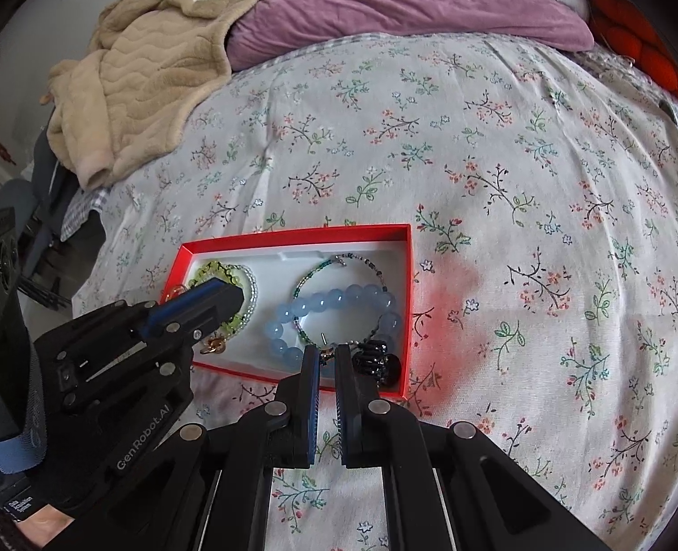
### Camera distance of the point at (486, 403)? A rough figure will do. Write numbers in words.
five inches

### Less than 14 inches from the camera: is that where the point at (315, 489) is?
yep

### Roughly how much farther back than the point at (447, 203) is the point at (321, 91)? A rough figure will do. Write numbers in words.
three inches

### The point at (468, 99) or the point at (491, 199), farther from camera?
the point at (468, 99)

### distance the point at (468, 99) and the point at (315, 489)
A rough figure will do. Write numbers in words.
fifteen inches

